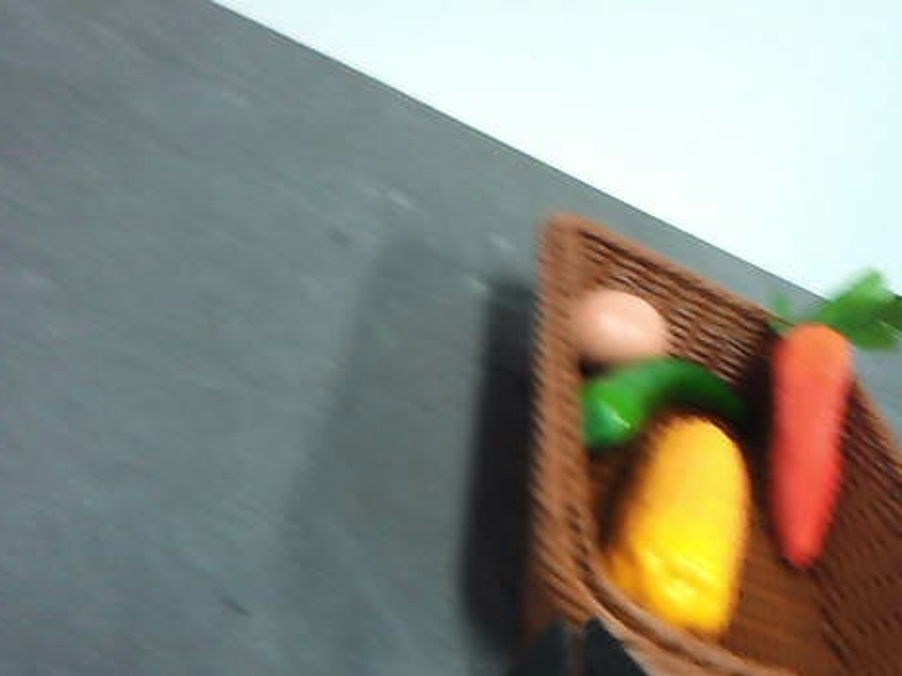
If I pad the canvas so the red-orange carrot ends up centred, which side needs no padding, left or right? left
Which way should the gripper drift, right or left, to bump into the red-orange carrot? right
